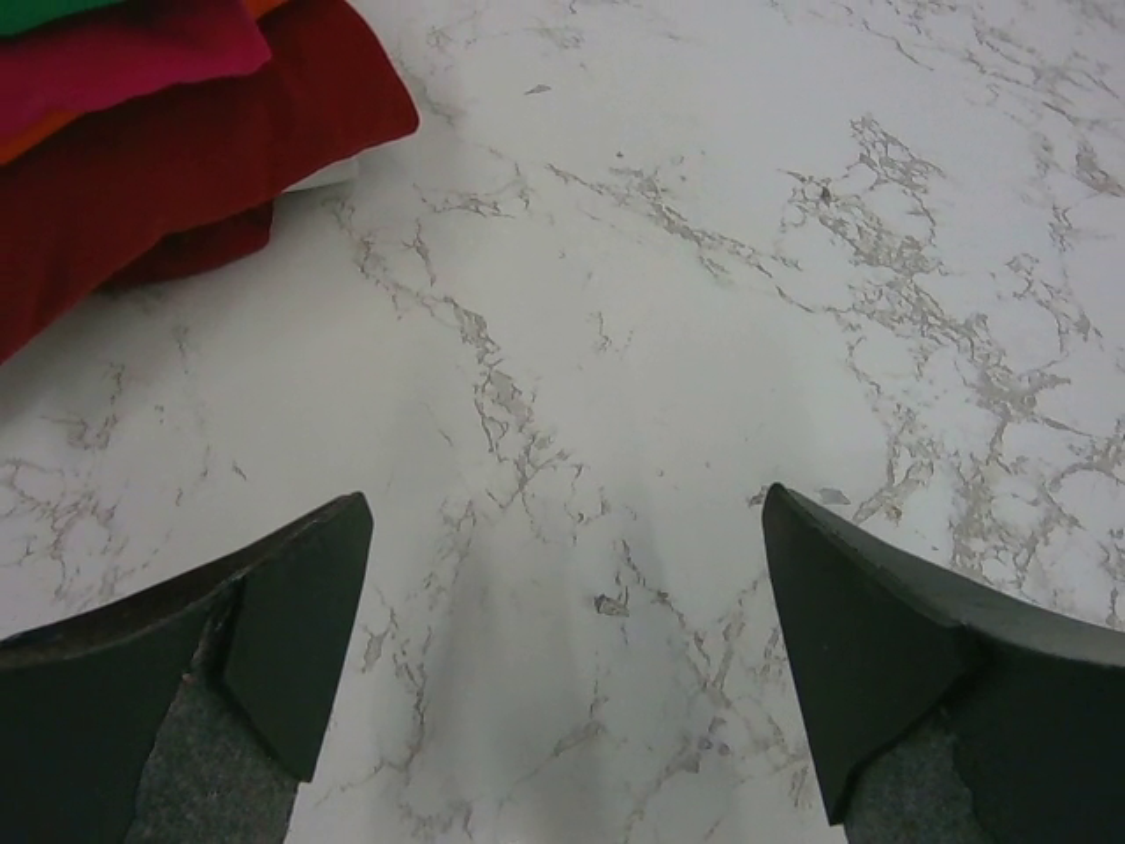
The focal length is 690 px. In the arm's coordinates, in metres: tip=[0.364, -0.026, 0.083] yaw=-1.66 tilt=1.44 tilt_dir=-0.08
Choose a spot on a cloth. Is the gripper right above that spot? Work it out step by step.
Cloth: pixel (178, 159)
Going straight down, the gripper lands at: (586, 610)
Gap right in the image: about -0.127 m
Gap up in the image: about 0.128 m
Image right, in the arm's axes = (cos(yaw), sin(yaw)) = (cos(-1.66), sin(-1.66)) = (-0.089, -0.996)
Image up, in the arm's axes = (-sin(yaw), cos(yaw)) = (0.996, -0.089)
Move = gap right * image right + gap up * image up = -0.127 * (-0.089, -0.996) + 0.128 * (0.996, -0.089) = (0.139, 0.115) m
New position = tip + move = (0.364, -0.026) + (0.139, 0.115) = (0.503, 0.089) m
Distance to move = sqrt(0.139^2 + 0.115^2) = 0.180 m
Lined up (within 0.02 m)? 0.180 >= 0.02, so no
